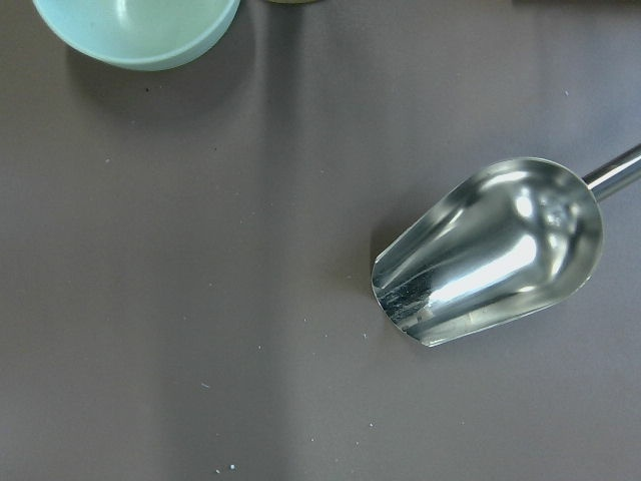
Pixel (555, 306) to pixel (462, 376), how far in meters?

0.083 metres

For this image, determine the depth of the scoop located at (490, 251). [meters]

0.304 metres

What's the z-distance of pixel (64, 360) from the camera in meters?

0.331 metres

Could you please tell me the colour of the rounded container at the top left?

It is a pale, minty green.

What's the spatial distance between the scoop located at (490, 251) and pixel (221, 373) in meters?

0.203 metres

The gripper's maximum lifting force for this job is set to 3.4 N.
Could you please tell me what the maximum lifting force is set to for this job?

The maximum lifting force is set to 3.4 N.

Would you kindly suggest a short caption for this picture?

Metal scoop on a grey surface

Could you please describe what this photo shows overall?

A shiny metal scoop with a handle lies on a smooth, dark grey surface, towards the right of the view. Part of a pale green, rounded container, which looks like a bowl, is visible at the top left. A few tiny specks are scattered on the surface, and other objects are only just visible along the top edge.

